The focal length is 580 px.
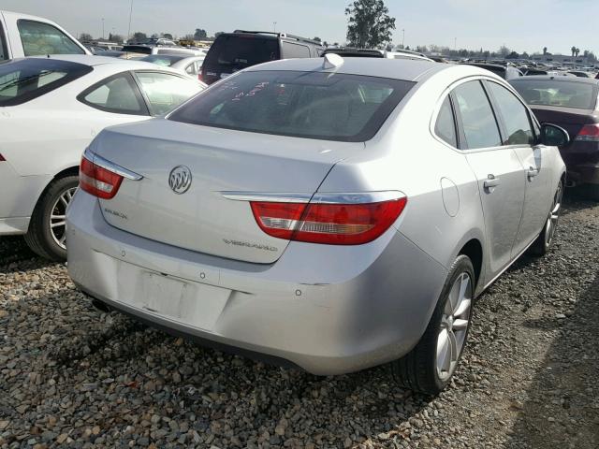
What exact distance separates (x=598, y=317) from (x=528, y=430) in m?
1.67

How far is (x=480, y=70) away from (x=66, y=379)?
2978mm

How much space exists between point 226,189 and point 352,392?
1.29 meters

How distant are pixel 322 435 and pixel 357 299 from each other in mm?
769

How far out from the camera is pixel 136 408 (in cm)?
263

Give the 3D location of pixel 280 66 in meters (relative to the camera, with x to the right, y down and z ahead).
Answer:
(-0.11, -0.93, 3.43)

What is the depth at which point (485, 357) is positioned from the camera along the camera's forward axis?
3373 millimetres

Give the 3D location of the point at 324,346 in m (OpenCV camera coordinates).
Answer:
(0.09, 0.46, 2.19)

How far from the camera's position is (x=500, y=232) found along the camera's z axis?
337 centimetres

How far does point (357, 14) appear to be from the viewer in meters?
74.3

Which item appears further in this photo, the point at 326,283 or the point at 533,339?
the point at 533,339

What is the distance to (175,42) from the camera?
42.6 metres

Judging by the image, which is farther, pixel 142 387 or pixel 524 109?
pixel 524 109

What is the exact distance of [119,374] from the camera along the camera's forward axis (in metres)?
2.87

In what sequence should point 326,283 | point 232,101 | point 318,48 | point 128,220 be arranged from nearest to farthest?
point 326,283, point 128,220, point 232,101, point 318,48

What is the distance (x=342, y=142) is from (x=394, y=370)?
1114 mm

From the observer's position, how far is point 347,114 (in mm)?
2760

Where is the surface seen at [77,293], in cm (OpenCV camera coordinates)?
(-144, 45, 376)

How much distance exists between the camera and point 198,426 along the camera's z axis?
2.54 m

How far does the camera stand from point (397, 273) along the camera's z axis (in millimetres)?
2264

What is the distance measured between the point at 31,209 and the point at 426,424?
289 cm

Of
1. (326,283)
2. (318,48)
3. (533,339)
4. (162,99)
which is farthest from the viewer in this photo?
(318,48)

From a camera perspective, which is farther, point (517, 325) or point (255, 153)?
point (517, 325)
